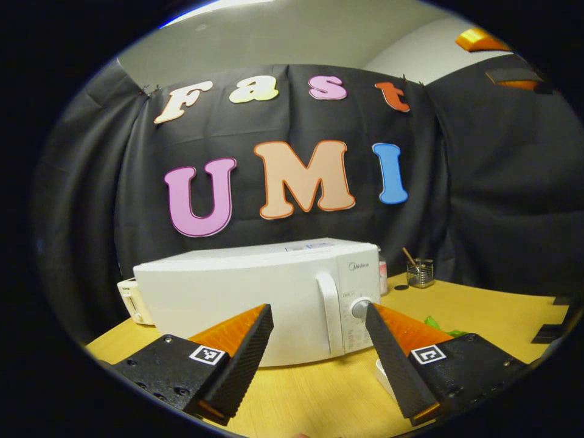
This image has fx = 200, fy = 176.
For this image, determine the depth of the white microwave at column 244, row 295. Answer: approximately 231 mm
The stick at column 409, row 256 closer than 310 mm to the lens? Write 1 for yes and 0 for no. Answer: 0
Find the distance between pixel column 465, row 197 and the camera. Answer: approximately 618 mm
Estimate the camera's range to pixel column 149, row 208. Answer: approximately 630 mm
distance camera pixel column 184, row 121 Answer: approximately 676 mm
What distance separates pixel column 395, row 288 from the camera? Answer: approximately 564 mm
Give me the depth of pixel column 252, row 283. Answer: approximately 233 mm
